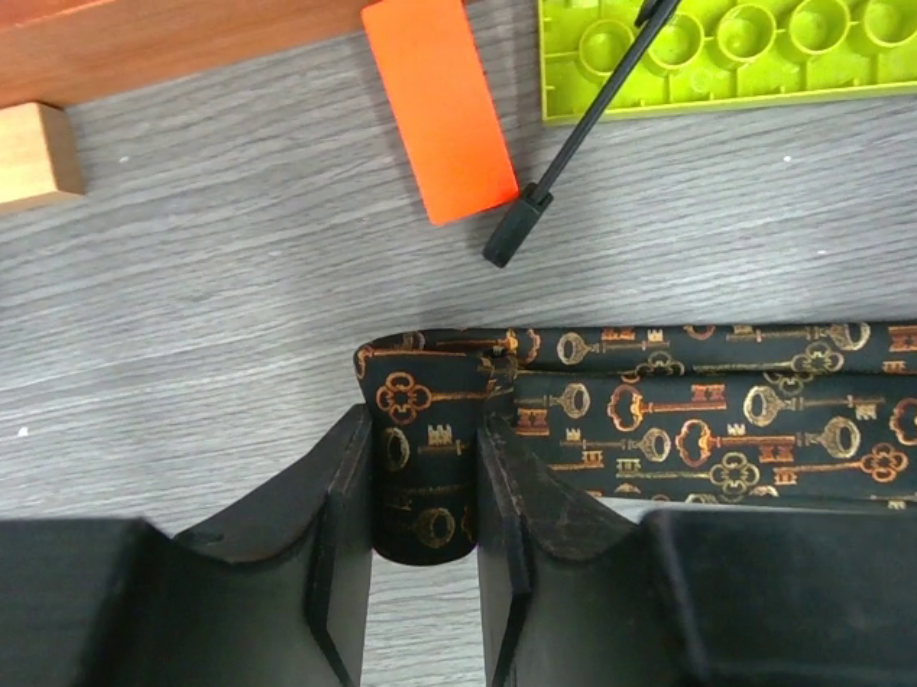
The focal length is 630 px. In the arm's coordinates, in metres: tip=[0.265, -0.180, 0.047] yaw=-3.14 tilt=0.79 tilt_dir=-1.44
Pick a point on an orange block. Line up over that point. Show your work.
Orange block: at (417, 29)
Going straight down, the gripper lands at: (419, 425)
Gap right in the image ≈ -0.002 m
Gap up in the image ≈ 0.094 m
Image right, in the arm's axes = (cos(yaw), sin(yaw)) = (cos(-3.14), sin(-3.14)) = (-1.000, -0.002)
Image up, in the arm's axes = (-sin(yaw), cos(yaw)) = (0.002, -1.000)
Move = gap right · image right + gap up · image up = -0.002 · (-1.000, -0.002) + 0.094 · (0.002, -1.000) = (0.002, -0.094) m
Target = tip + move = (0.265, -0.180) + (0.002, -0.094) = (0.267, -0.274) m
Length of the move = √(0.002² + (-0.094)²) = 0.094 m
Already lined up (within 0.02 m)? 0.094 ≥ 0.02, so no
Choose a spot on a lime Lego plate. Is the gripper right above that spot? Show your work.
Lime Lego plate: at (758, 51)
Going straight down, the gripper lands at: (419, 425)
Gap right in the image ≈ 0.081 m
Gap up in the image ≈ 0.090 m
Image right, in the arm's axes = (cos(yaw), sin(yaw)) = (cos(-3.14), sin(-3.14)) = (-1.000, -0.002)
Image up, in the arm's axes = (-sin(yaw), cos(yaw)) = (0.002, -1.000)
Move = gap right · image right + gap up · image up = 0.081 · (-1.000, -0.002) + 0.090 · (0.002, -1.000) = (-0.081, -0.090) m
Target = tip + move = (0.265, -0.180) + (-0.081, -0.090) = (0.184, -0.270) m
Length of the move = √((-0.081)² + (-0.090)²) = 0.121 m
Lined up (within 0.02 m)? 0.121 ≥ 0.02, so no
